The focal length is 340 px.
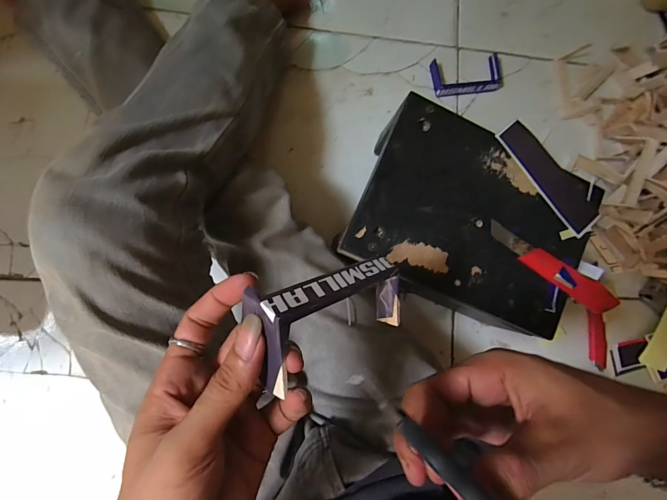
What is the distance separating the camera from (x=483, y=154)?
0.409 metres

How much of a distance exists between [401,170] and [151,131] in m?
0.258

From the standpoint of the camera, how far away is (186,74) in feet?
1.161

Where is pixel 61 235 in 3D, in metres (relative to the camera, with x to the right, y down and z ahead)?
(-0.194, -0.011, 0.245)

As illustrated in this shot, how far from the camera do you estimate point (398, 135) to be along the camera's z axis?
0.402 metres

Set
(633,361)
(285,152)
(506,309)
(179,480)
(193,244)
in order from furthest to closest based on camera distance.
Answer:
1. (633,361)
2. (285,152)
3. (506,309)
4. (193,244)
5. (179,480)

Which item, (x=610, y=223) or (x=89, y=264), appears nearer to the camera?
(x=89, y=264)

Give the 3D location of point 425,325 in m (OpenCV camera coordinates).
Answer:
(0.141, 0.116, 0.525)

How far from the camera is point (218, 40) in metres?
0.377

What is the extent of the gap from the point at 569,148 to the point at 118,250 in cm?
62.4

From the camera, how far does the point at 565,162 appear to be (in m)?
0.551

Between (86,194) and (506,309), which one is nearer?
(86,194)

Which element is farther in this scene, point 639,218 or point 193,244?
point 639,218

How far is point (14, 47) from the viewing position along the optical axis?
46.9 cm

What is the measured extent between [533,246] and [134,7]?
1.960 ft

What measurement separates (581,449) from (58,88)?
66.7 centimetres

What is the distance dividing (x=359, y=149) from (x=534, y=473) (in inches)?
17.54

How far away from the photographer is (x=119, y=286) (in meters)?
0.258

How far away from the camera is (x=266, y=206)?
1.267ft

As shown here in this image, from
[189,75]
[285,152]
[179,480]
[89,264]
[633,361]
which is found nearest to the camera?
[179,480]

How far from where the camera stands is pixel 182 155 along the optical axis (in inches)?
12.43

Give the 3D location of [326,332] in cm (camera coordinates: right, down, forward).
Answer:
(-0.7, 9.1, 37.6)

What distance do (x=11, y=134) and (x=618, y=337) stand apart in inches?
37.80
